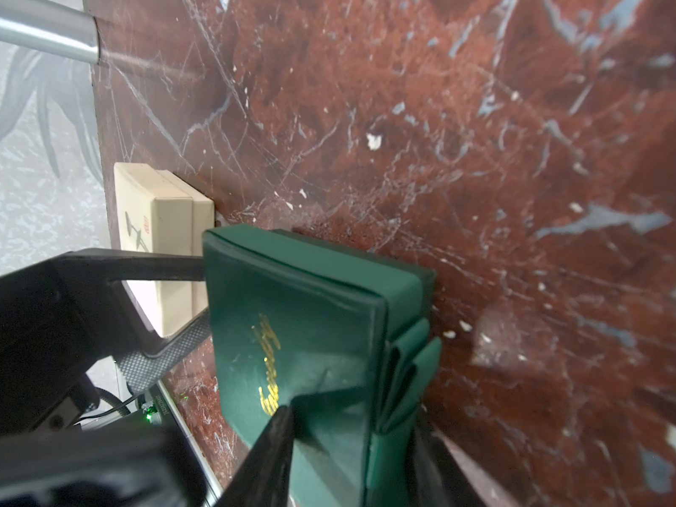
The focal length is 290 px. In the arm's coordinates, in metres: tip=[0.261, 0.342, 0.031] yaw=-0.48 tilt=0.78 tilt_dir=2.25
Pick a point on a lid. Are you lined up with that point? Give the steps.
Lid: at (302, 317)
Where the gripper would land if lowered straight down: (348, 417)
Gap right in the picture: about -0.004 m
Gap up in the picture: about 0.036 m
Picture right, in the arm's axes = (cos(yaw), sin(yaw)) = (cos(-0.48), sin(-0.48)) = (0.887, -0.462)
Picture up, in the arm's axes = (-sin(yaw), cos(yaw)) = (0.462, 0.887)
Move = gap right * picture right + gap up * picture up = -0.004 * (0.887, -0.462) + 0.036 * (0.462, 0.887) = (0.013, 0.034) m
Target = tip + move = (0.261, 0.342) + (0.013, 0.034) = (0.274, 0.376) m
Length of the move = sqrt(0.013^2 + 0.034^2) = 0.036 m
Lined up (within 0.02 m)? 0.036 >= 0.02, so no
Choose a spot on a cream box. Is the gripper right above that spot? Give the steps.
Cream box: at (157, 219)
Where the gripper would land if lowered straight down: (348, 417)
Gap right in the picture: about -0.131 m
Gap up in the picture: about 0.056 m
Picture right, in the arm's axes = (cos(yaw), sin(yaw)) = (cos(-0.48), sin(-0.48)) = (0.887, -0.462)
Picture up, in the arm's axes = (-sin(yaw), cos(yaw)) = (0.462, 0.887)
Move = gap right * picture right + gap up * picture up = -0.131 * (0.887, -0.462) + 0.056 * (0.462, 0.887) = (-0.090, 0.110) m
Target = tip + move = (0.261, 0.342) + (-0.090, 0.110) = (0.171, 0.452) m
Length of the move = sqrt((-0.090)^2 + 0.110^2) = 0.142 m
Lined up (within 0.02 m)? 0.142 >= 0.02, so no
